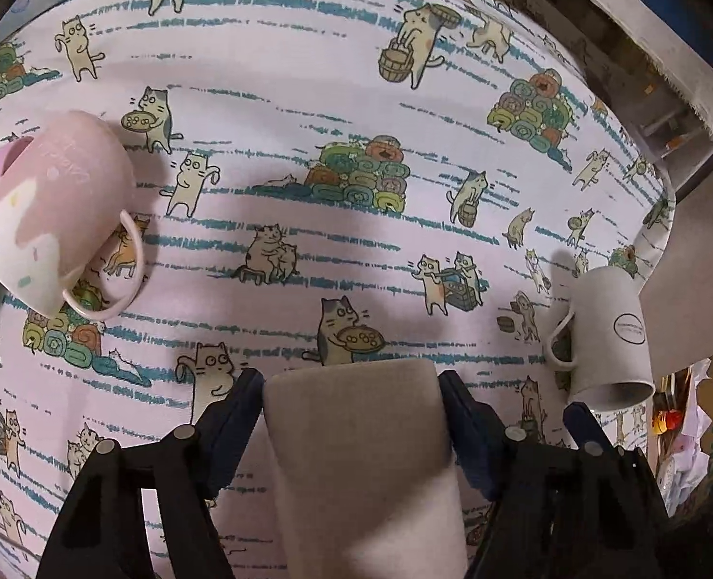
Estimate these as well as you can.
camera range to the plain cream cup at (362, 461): 8.4 centimetres
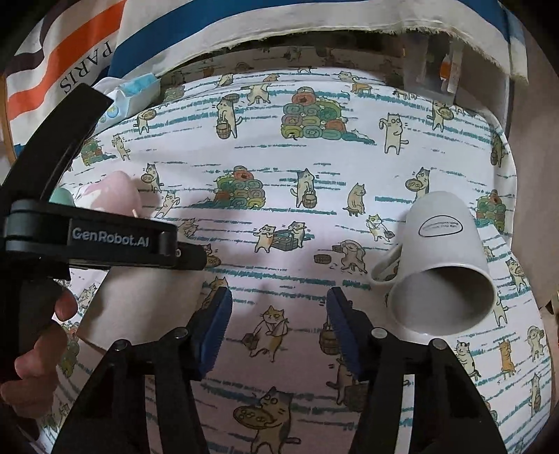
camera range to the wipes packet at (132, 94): 21.0 centimetres
